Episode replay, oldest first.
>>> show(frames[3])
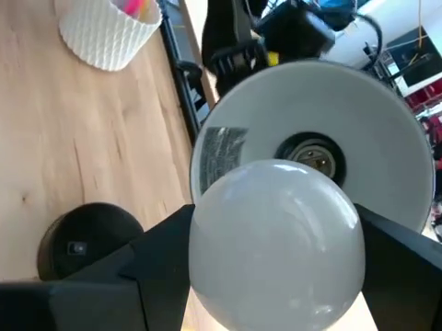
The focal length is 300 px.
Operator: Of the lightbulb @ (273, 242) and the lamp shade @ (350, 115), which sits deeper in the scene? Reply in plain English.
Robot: the lamp shade
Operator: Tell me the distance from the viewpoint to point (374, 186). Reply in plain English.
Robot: Maybe 17.5 cm.
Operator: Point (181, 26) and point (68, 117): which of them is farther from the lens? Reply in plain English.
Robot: Point (181, 26) sits farther back.
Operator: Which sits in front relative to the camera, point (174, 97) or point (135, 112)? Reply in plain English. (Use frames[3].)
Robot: Point (135, 112), by the look of it.
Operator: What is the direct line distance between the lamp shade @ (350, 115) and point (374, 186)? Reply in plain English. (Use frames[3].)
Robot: Straight line: 4.6 cm.
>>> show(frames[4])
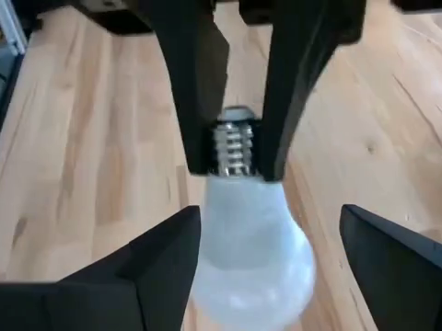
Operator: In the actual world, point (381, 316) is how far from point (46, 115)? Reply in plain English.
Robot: Close to 44.6 cm.
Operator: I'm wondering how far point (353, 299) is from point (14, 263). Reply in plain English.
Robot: ~31.7 cm
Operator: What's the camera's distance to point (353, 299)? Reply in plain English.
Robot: Roughly 22.4 cm.
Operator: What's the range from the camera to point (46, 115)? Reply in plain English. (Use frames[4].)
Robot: Estimated at 41.2 cm.
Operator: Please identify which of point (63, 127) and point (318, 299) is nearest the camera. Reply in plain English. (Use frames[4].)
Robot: I'd say point (318, 299).
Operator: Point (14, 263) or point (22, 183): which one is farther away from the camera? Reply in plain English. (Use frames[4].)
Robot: Point (22, 183) lies farther out.
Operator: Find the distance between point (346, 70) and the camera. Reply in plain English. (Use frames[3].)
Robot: Depth: 16.1 cm.
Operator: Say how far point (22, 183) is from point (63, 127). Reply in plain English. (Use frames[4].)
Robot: I get 8.2 cm.
